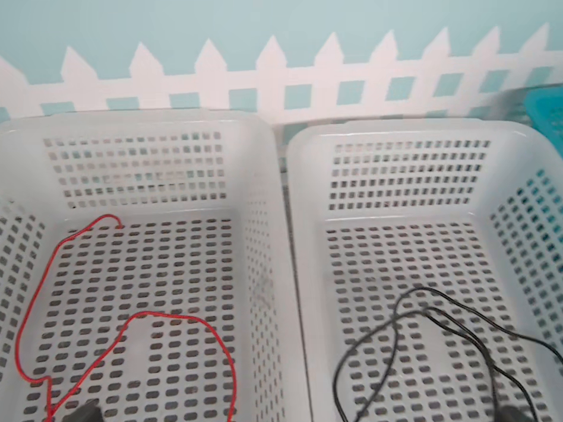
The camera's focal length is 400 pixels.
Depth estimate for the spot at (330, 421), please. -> approx. 9 inches
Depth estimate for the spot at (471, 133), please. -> approx. 16 inches
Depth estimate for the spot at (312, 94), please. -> approx. 17 inches
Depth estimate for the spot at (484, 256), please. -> approx. 17 inches
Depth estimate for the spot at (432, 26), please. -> approx. 16 inches
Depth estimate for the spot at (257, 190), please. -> approx. 15 inches
